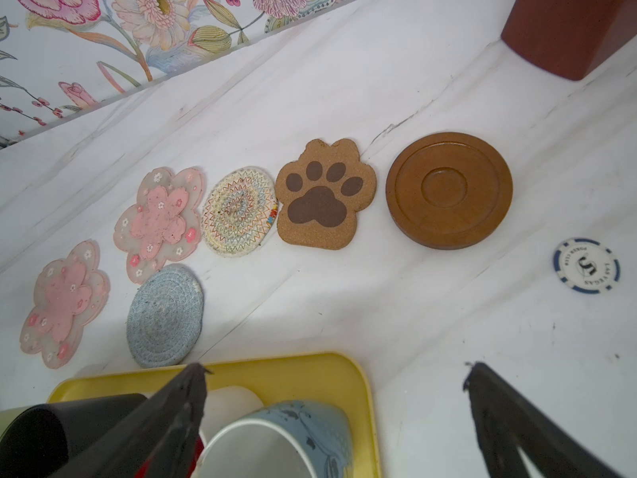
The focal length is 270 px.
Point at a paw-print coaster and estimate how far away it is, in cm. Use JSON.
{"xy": [326, 185], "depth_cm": 29.3}
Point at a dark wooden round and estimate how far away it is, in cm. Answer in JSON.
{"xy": [448, 181], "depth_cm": 25.2}
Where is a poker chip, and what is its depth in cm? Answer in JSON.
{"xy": [586, 264], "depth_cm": 20.6}
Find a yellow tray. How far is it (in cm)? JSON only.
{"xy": [326, 377], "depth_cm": 23.4}
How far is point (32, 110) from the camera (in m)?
0.55
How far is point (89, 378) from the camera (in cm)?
30.6
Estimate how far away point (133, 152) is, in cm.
42.7
